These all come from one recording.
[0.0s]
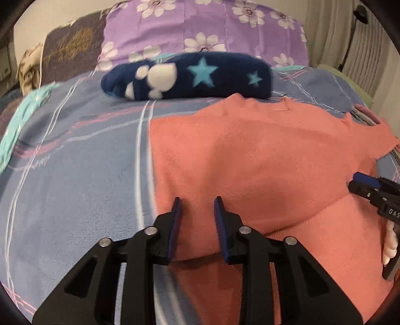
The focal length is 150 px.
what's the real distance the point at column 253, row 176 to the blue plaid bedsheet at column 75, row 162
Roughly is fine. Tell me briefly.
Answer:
approx 218mm
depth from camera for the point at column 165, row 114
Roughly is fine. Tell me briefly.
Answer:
Estimated at 214mm.
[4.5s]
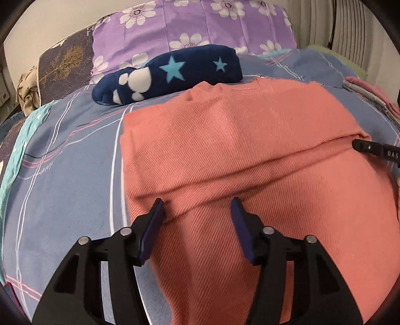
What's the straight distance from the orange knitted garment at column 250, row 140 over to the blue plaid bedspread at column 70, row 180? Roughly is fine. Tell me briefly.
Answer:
Just about 240mm.
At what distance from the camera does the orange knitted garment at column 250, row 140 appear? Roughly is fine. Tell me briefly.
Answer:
About 154mm.
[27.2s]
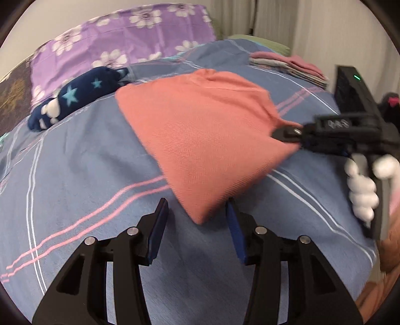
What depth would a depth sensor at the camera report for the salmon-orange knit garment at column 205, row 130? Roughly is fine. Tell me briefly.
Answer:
Approximately 147mm.
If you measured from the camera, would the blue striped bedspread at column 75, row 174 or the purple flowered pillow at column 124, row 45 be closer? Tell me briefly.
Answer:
The blue striped bedspread is the nearer one.
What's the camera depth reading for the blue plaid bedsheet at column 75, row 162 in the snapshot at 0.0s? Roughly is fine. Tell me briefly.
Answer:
Maybe 158mm.
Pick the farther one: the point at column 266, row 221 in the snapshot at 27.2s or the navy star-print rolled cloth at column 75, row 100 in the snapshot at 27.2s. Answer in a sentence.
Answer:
The navy star-print rolled cloth at column 75, row 100 in the snapshot at 27.2s lies farther out.
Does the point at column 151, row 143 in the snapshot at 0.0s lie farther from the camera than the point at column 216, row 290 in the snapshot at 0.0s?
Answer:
Yep.
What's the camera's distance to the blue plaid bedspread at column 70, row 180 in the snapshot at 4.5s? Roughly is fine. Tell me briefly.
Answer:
It's roughly 162mm from the lens.
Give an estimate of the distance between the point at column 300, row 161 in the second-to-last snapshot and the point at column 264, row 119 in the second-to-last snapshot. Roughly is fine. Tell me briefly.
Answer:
73mm or so.
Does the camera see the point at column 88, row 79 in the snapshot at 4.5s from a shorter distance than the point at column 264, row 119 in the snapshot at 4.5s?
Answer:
Nope.
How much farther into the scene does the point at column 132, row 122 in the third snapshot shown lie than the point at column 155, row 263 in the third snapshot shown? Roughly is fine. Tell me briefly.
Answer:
Roughly 82mm.
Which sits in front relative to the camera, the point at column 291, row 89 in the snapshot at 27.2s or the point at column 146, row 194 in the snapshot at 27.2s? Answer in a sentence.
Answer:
The point at column 146, row 194 in the snapshot at 27.2s is closer to the camera.
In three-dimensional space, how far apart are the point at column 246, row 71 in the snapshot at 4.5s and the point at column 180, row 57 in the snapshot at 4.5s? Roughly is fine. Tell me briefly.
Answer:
My estimate is 325mm.
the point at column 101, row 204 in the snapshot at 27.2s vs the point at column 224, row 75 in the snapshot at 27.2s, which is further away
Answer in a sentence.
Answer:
The point at column 224, row 75 in the snapshot at 27.2s lies farther out.
